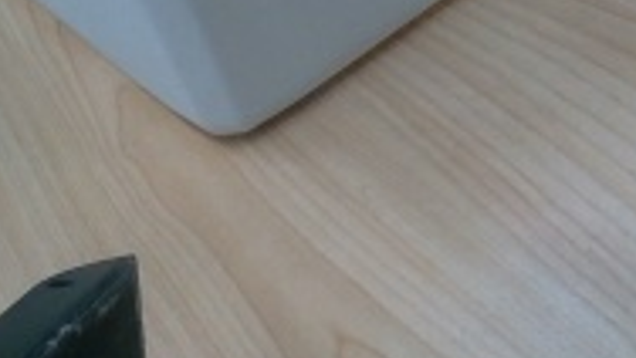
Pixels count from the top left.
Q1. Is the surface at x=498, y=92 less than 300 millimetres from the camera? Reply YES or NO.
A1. YES.

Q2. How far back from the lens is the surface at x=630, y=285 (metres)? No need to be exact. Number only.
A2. 0.15

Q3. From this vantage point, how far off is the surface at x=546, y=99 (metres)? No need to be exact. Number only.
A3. 0.20

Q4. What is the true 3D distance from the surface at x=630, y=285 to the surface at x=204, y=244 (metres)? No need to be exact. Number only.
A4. 0.10

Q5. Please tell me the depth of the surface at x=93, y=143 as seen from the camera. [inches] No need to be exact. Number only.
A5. 9

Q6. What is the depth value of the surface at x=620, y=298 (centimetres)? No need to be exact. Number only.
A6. 15

